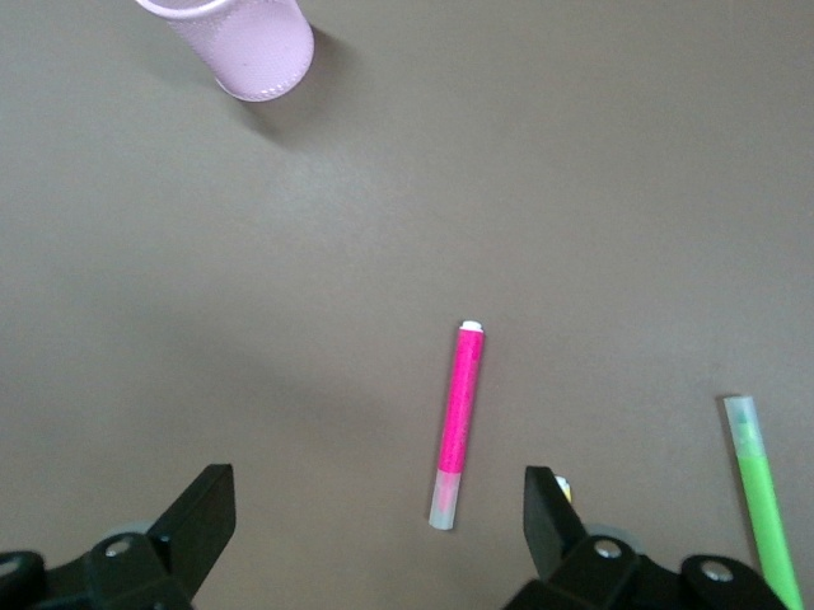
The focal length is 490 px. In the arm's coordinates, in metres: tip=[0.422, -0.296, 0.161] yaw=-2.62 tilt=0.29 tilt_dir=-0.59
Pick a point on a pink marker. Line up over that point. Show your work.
Pink marker: pixel (457, 420)
Going straight down, the gripper lands at: (429, 446)
Offset right in the picture ~ 0.019 m
Offset up in the picture ~ 0.017 m
Picture right, in the arm's axes = (cos(yaw), sin(yaw)) = (cos(-2.62), sin(-2.62)) = (-0.867, -0.498)
Picture up, in the arm's axes = (-sin(yaw), cos(yaw)) = (0.498, -0.867)
Move = offset right * picture right + offset up * picture up = 0.019 * (-0.867, -0.498) + 0.017 * (0.498, -0.867) = (-0.008, -0.024) m
New position = tip + move = (0.422, -0.296) + (-0.008, -0.024) = (0.414, -0.320) m
Distance to move = sqrt((-0.008)**2 + (-0.024)**2) = 0.025 m
Lined up before moving (within 0.02 m)? 0.025 >= 0.02, so no
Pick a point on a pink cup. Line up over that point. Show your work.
Pink cup: pixel (242, 46)
Going straight down, the gripper lands at: (429, 446)
Offset right in the picture ~ -0.103 m
Offset up in the picture ~ 0.248 m
Picture right, in the arm's axes = (cos(yaw), sin(yaw)) = (cos(-2.62), sin(-2.62)) = (-0.867, -0.498)
Picture up, in the arm's axes = (-sin(yaw), cos(yaw)) = (0.498, -0.867)
Move = offset right * picture right + offset up * picture up = -0.103 * (-0.867, -0.498) + 0.248 * (0.498, -0.867) = (0.213, -0.164) m
New position = tip + move = (0.422, -0.296) + (0.213, -0.164) = (0.635, -0.460) m
Distance to move = sqrt(0.213**2 + (-0.164)**2) = 0.269 m
Lined up before moving (within 0.02 m)? 0.269 >= 0.02, so no
